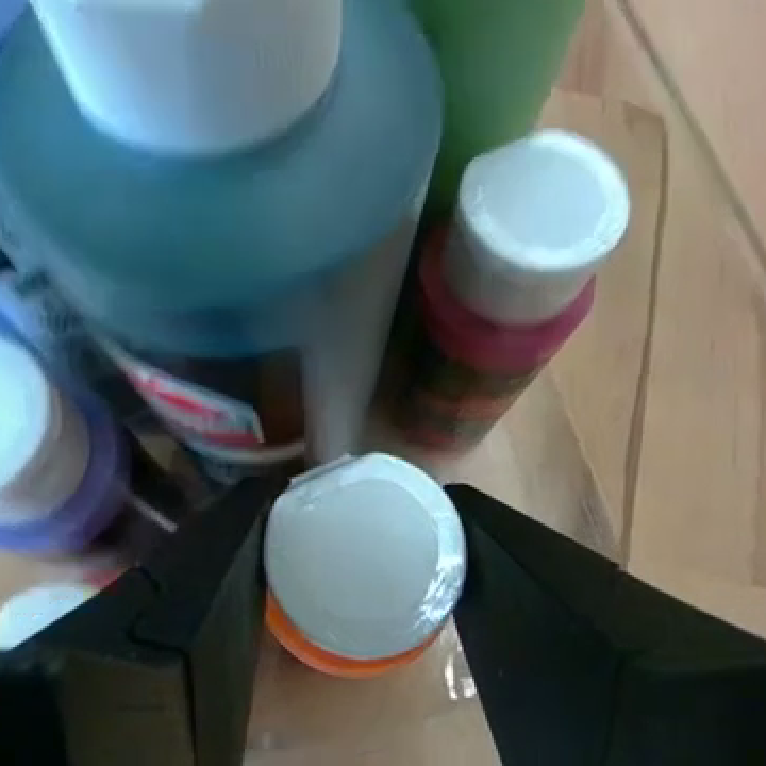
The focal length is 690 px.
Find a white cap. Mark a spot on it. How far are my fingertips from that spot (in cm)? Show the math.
Where the fingertips would meet: pixel (356, 510), depth ~ 11.0 cm
White cap: pixel (194, 73), depth ~ 5.4 cm
Forward = object depth - fingertip depth = 5.4 - 11.0 = -5.6 cm
Right of the fingertips ~ -1.8 cm
Down from the fingertips ~ -4.4 cm
Straight-line distance = sqrt(forward**2 + right**2 + down**2) = sqrt((-5.6)**2 + (-1.8)**2 + (-4.4)**2) = 7.3 cm
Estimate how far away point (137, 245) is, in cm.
6.7
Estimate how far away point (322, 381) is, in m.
0.093
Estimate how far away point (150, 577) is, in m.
0.071
